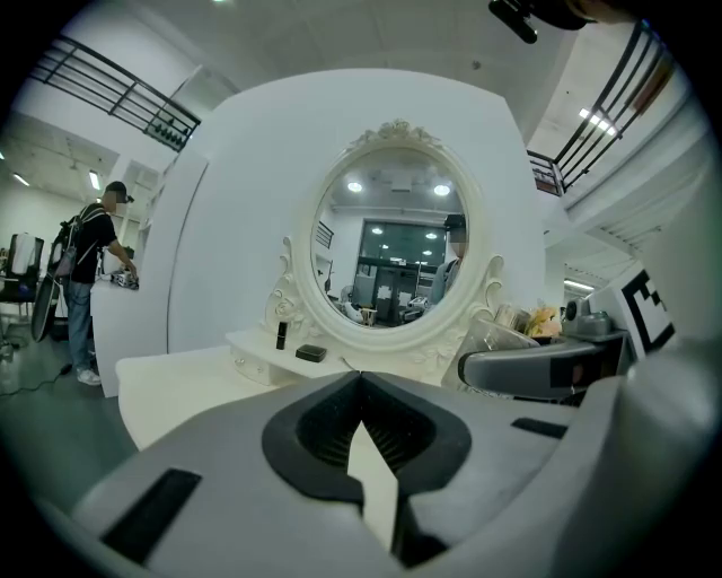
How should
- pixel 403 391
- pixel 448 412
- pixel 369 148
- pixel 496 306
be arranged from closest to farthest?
1. pixel 448 412
2. pixel 403 391
3. pixel 496 306
4. pixel 369 148

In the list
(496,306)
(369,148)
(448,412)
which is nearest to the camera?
(448,412)

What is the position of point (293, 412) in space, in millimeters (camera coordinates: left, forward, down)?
(27, 57, 51)

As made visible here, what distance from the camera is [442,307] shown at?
40.1cm

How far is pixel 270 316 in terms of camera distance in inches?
21.82

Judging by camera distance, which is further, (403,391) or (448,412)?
(403,391)

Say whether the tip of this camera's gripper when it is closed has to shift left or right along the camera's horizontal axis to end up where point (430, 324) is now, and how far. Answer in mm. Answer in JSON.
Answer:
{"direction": "right", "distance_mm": 163}

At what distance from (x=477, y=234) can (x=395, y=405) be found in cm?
49.0

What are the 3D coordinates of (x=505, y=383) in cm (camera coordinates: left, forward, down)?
(-9.6, 8.4, 6.4)

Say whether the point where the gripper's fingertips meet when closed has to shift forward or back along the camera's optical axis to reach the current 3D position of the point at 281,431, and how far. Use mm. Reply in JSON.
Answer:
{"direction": "back", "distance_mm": 65}

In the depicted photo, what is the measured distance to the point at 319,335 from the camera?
0.501 meters

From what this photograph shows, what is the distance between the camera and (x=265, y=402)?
0.203 ft

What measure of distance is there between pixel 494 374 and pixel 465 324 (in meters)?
0.334

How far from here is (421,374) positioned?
1.292 feet

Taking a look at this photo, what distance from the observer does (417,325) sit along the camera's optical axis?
0.413 m

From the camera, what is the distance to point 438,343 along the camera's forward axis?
39.3 centimetres

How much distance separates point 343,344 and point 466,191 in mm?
583

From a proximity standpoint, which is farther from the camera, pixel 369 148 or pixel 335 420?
pixel 369 148

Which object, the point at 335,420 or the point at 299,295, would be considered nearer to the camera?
the point at 335,420

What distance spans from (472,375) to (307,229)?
60.6 cm

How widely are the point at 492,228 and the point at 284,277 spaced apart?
0.668m

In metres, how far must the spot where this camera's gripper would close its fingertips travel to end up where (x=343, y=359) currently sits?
0.384

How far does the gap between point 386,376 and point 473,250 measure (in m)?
0.442

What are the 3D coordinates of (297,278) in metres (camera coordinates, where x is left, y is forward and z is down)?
(0.213, 0.544, -0.030)

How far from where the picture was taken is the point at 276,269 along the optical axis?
0.601m

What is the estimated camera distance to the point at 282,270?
0.592 metres

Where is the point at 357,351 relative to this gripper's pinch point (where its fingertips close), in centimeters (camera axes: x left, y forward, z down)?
(2.0, 34.6, 12.6)
